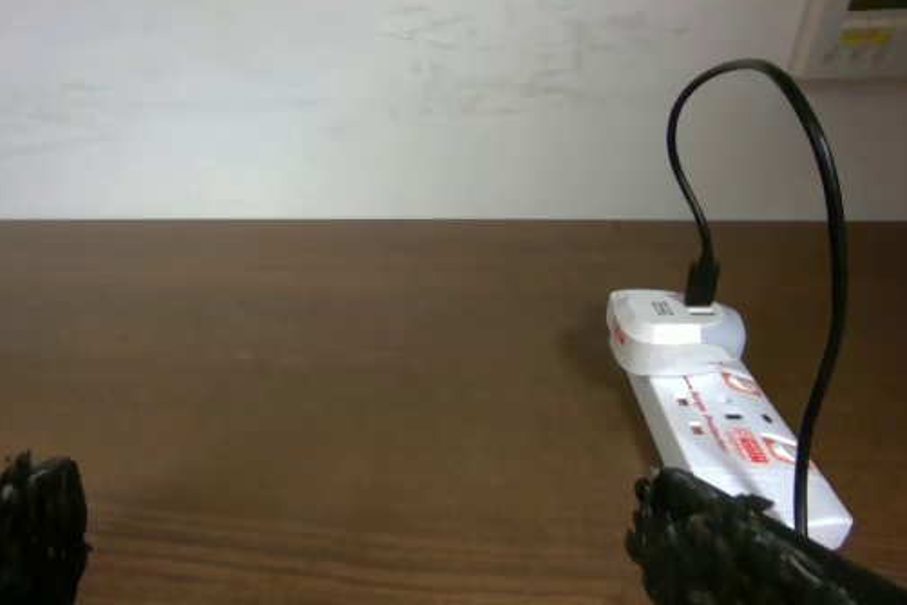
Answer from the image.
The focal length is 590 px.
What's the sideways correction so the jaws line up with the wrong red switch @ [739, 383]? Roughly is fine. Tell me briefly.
Something like 212 millimeters to the right.
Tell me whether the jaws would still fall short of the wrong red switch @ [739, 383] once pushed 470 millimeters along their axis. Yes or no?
no
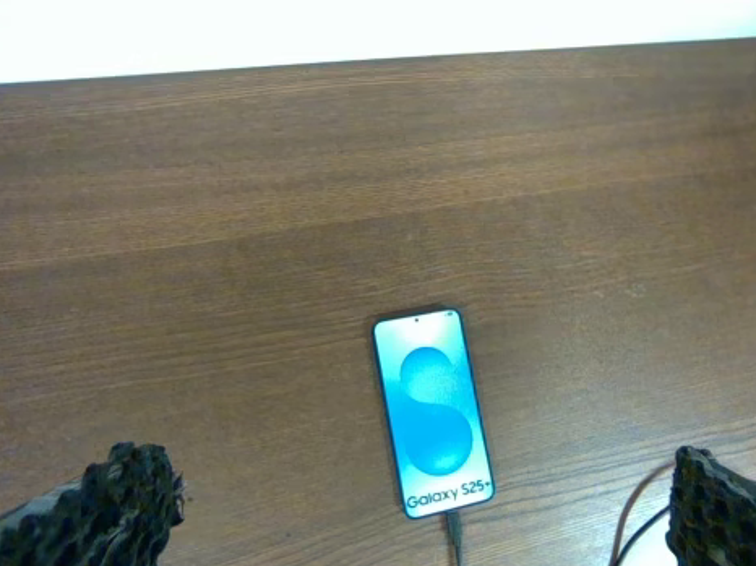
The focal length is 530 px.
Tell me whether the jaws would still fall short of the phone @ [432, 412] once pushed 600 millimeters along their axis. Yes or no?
no
